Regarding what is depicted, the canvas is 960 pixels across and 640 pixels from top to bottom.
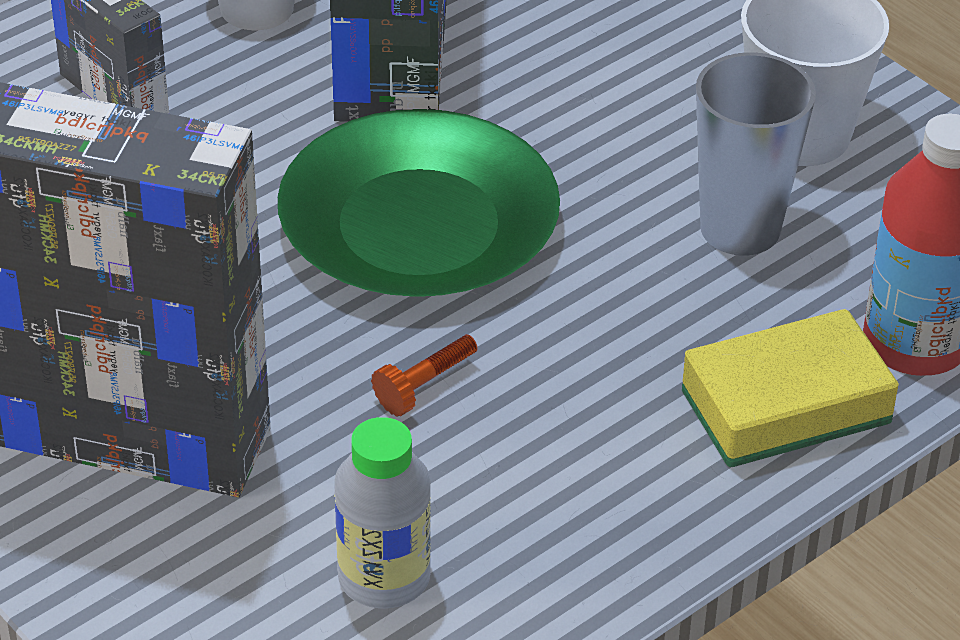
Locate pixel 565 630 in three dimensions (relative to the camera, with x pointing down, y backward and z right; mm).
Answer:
(160, -1340, 44)

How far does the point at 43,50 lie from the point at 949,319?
613mm

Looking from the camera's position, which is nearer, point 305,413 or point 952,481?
point 305,413

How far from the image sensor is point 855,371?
1433mm

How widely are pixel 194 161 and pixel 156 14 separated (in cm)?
32.9

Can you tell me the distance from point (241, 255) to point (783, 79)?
1.223ft

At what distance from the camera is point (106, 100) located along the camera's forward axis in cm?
162.5

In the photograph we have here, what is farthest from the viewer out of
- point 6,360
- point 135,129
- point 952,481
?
point 952,481

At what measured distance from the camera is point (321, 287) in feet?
4.993

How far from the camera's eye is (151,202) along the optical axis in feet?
4.154

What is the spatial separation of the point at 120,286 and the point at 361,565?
187mm

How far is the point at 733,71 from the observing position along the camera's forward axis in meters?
1.516

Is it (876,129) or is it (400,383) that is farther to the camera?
(876,129)

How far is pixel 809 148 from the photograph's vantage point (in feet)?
5.223

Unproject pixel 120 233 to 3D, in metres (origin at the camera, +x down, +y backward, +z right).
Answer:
(-0.043, -1.287, -0.177)

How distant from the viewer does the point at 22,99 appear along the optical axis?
4.273 ft

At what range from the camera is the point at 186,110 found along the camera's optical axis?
163.6cm
